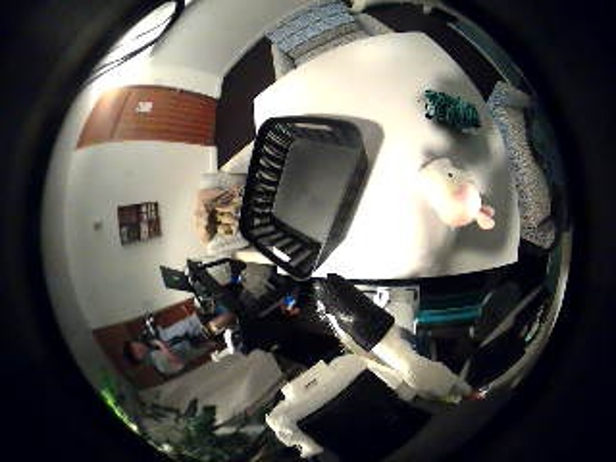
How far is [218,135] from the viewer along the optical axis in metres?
2.176

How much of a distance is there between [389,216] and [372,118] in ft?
0.872

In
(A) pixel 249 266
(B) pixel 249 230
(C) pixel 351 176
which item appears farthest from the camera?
(A) pixel 249 266

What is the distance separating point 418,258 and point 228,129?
2900mm

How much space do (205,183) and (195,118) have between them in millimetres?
2298

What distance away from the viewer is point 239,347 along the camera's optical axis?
2.372 feet

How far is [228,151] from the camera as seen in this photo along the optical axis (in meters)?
2.027

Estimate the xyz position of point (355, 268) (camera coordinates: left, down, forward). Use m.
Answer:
(-0.142, 0.119, 0.394)

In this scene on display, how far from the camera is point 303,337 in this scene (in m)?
1.346

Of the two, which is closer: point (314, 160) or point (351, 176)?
point (351, 176)

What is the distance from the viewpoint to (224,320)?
678 mm

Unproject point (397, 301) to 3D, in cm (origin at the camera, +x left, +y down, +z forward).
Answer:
(-27.1, 21.8, 35.1)

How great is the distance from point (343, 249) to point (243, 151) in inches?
36.97

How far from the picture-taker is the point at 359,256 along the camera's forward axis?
1.257 ft

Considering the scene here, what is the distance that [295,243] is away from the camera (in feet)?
1.548

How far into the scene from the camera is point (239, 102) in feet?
5.763

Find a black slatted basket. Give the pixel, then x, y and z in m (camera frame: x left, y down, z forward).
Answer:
(307,193), at (-0.005, -0.106, 0.444)

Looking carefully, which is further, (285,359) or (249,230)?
(285,359)
